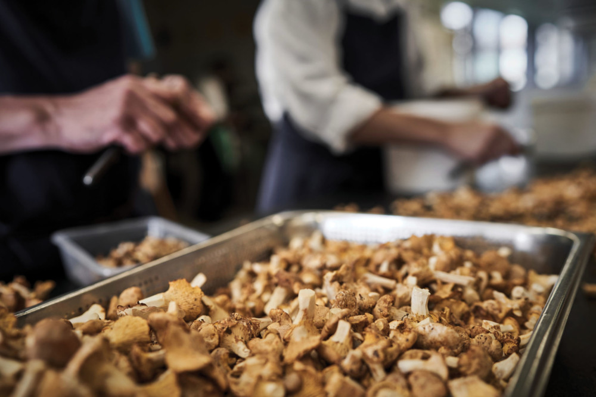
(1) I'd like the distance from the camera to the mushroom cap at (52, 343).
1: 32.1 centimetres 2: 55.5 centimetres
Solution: 1
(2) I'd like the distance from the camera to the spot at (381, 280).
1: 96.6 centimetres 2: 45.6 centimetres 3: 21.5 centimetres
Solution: 2
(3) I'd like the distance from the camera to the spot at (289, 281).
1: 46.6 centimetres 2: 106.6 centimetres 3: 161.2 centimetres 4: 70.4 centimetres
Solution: 1
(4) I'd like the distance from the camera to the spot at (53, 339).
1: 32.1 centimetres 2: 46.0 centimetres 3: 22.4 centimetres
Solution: 1
